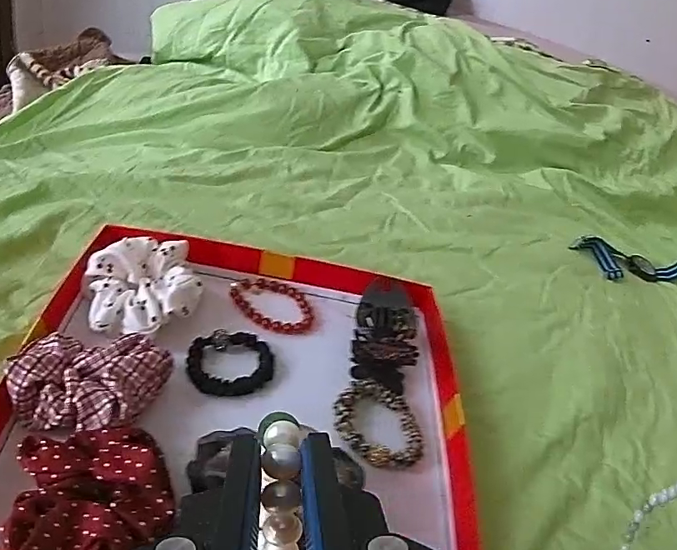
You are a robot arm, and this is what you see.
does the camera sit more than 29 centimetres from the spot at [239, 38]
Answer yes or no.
yes
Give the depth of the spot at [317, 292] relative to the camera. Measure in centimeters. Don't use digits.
forty centimetres
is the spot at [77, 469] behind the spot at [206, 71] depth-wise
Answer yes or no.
no
